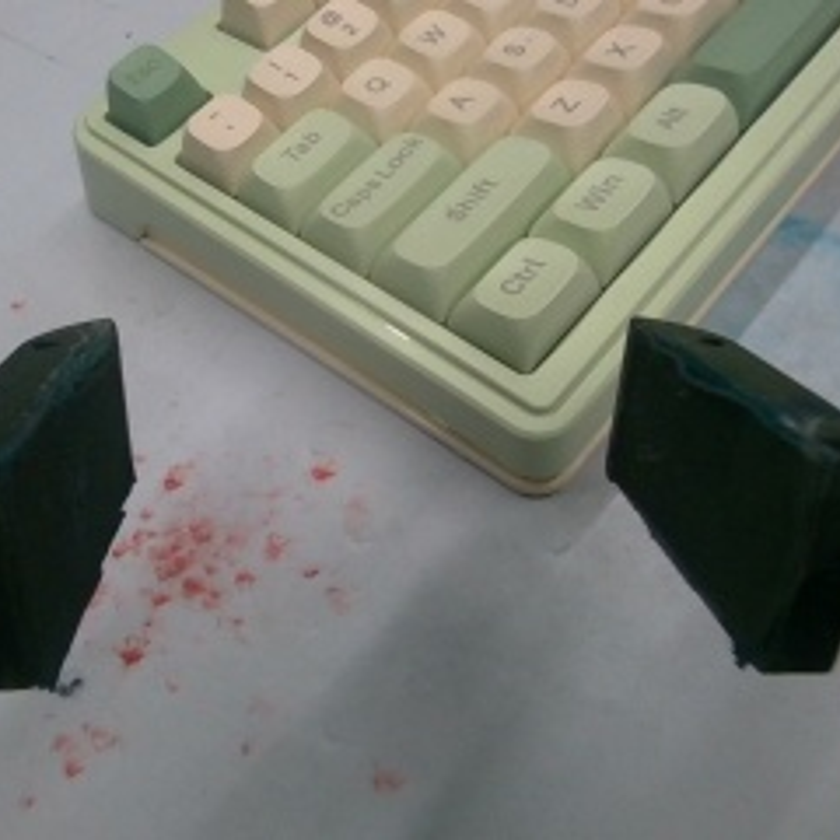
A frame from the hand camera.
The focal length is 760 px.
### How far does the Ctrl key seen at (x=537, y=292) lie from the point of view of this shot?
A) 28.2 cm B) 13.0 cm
B

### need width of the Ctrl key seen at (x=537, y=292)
2.2 cm.

